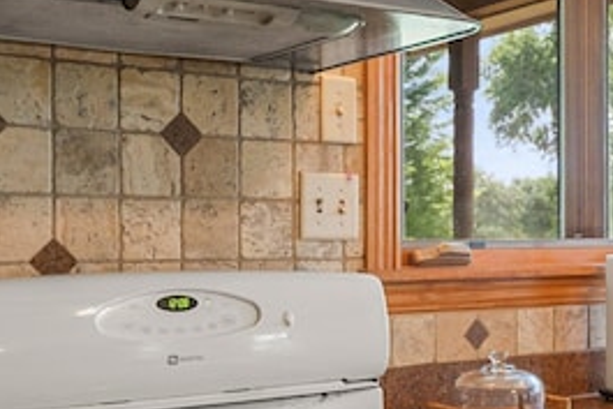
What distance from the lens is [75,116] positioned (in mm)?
1675

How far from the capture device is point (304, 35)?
1.61 metres

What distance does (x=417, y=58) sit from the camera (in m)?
2.16

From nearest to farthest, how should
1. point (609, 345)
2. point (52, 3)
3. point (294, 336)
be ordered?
point (52, 3) < point (294, 336) < point (609, 345)

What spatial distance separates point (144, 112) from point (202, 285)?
308 millimetres

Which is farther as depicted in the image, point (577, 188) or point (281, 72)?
point (577, 188)

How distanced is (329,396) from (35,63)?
0.70 meters

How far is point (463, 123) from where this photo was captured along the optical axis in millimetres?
2208

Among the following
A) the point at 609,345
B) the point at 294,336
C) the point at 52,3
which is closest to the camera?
the point at 52,3

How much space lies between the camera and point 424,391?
77.0 inches

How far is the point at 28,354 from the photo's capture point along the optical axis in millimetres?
1467

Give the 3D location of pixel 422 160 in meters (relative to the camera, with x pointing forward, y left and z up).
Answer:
(2.15, -0.24, 0.09)

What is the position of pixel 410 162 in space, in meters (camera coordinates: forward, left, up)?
(2.14, -0.21, 0.09)

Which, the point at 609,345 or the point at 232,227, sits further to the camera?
the point at 609,345

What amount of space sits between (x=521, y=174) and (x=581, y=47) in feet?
1.08

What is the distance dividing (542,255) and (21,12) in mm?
1185

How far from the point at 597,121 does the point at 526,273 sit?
0.46 meters

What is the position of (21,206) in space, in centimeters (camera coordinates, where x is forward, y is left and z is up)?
(162, 43, -1)

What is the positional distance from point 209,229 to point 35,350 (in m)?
0.40

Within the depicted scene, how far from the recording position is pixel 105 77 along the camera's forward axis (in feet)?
5.58

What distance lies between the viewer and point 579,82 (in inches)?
91.2

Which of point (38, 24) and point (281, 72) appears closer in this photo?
point (38, 24)

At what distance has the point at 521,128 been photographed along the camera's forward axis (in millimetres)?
2272
